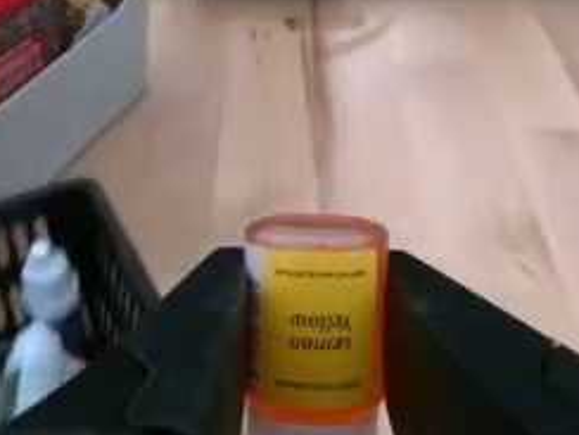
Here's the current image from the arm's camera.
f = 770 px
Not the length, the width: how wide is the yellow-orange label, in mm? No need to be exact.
Just about 14 mm.

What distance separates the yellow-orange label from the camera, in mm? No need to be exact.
About 92 mm.

